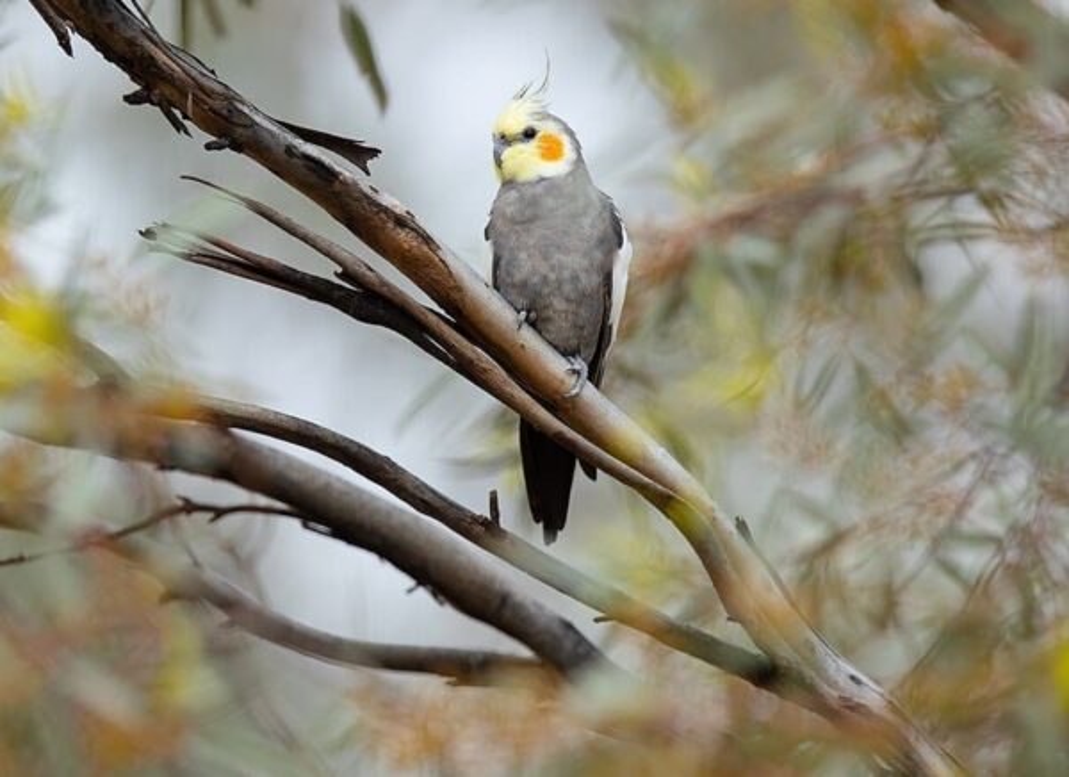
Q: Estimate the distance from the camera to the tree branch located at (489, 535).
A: about 4.6 feet
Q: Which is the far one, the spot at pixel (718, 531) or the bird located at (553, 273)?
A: the bird located at (553, 273)
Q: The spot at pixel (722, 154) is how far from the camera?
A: about 6.2 feet
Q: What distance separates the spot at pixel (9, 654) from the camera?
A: about 4.8 feet
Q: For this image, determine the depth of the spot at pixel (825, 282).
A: about 5.9 feet
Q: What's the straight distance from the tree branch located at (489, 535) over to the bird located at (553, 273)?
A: about 1.4 feet
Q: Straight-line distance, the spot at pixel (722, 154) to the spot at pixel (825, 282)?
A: about 0.5 feet
